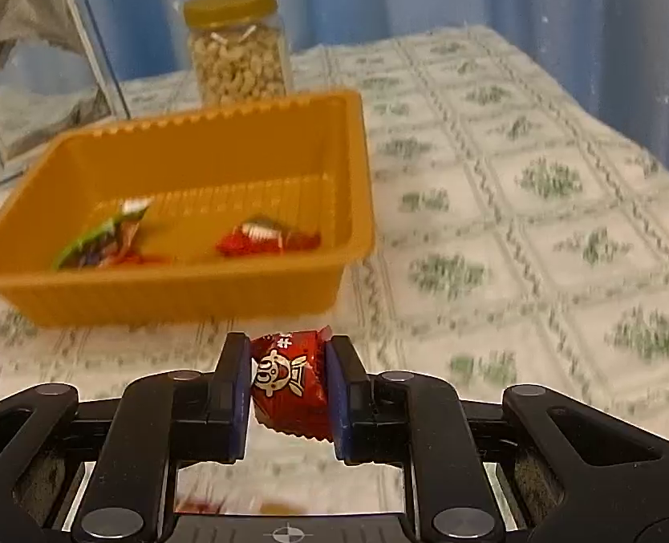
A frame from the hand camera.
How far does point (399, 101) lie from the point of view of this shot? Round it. 60 cm.
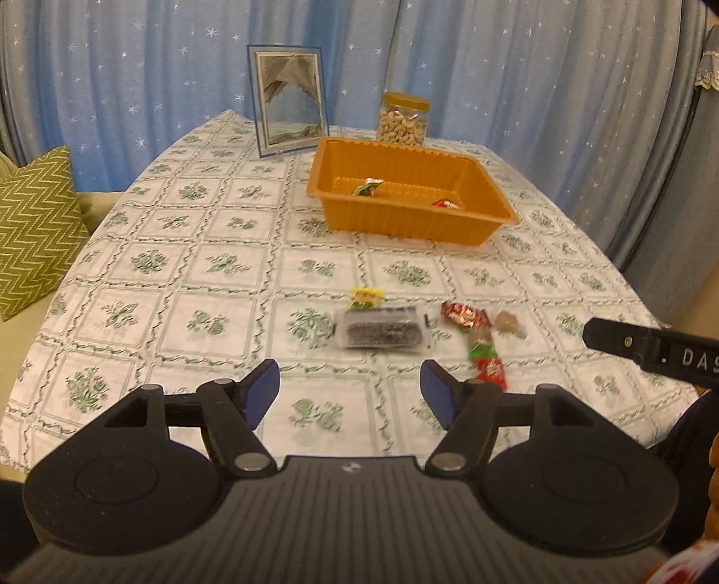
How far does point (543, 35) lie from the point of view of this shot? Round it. 69 cm.
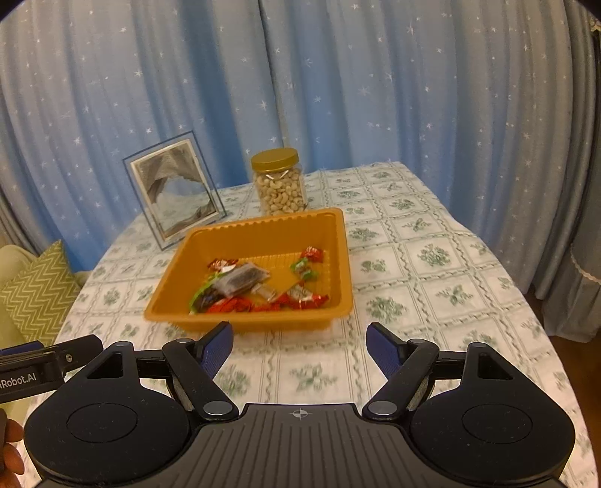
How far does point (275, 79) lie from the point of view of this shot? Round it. 64 cm.
